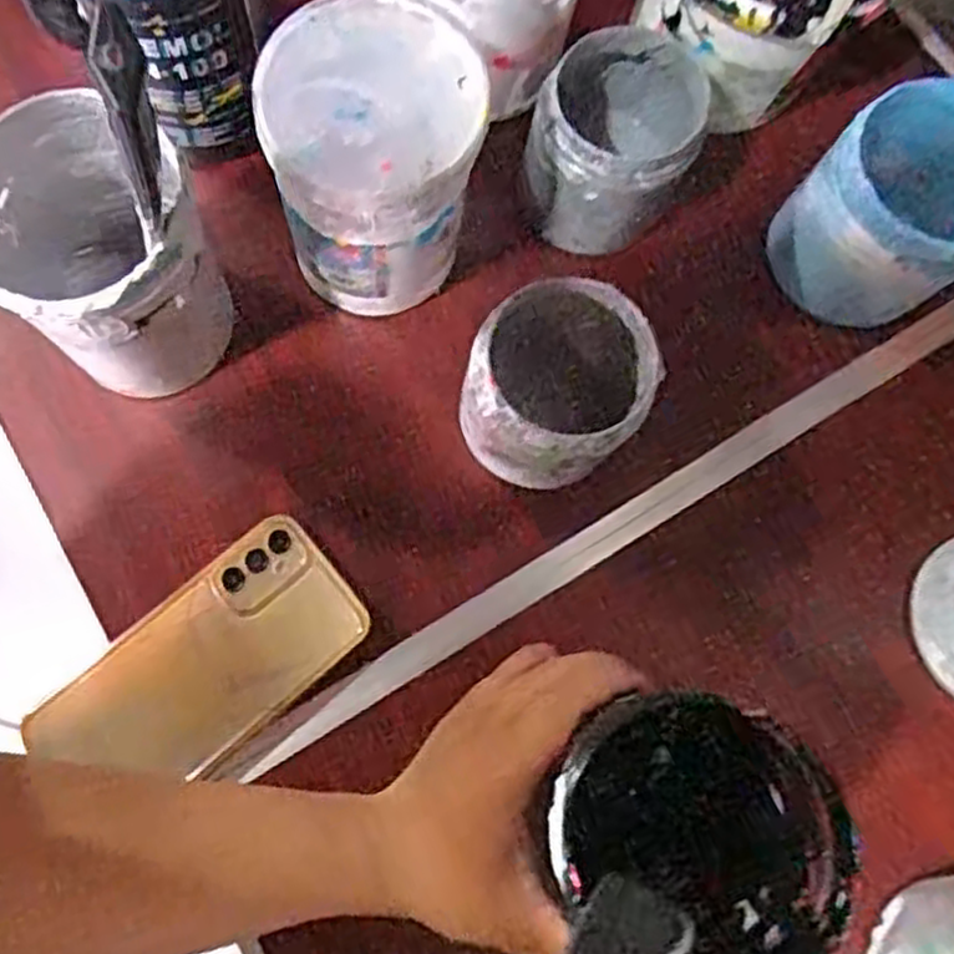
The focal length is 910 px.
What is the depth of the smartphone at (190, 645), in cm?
44.4
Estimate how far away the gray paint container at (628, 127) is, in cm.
47.7
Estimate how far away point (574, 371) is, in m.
0.405
